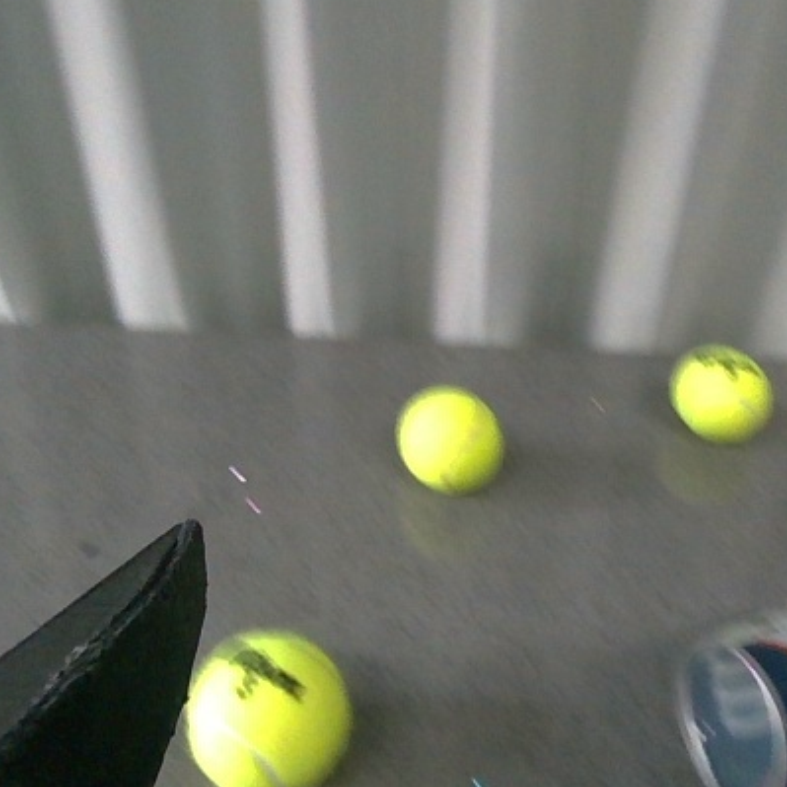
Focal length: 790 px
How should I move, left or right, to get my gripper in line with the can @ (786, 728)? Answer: Right, judging by the image.
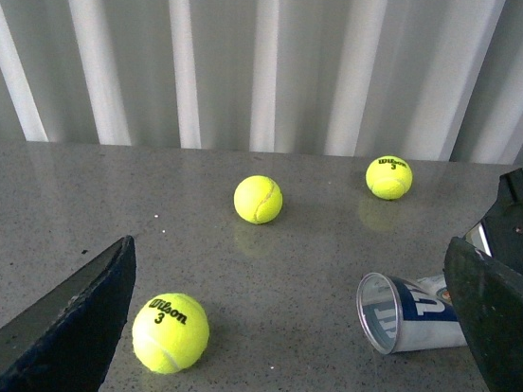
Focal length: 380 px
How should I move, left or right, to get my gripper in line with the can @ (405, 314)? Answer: Right, judging by the image.
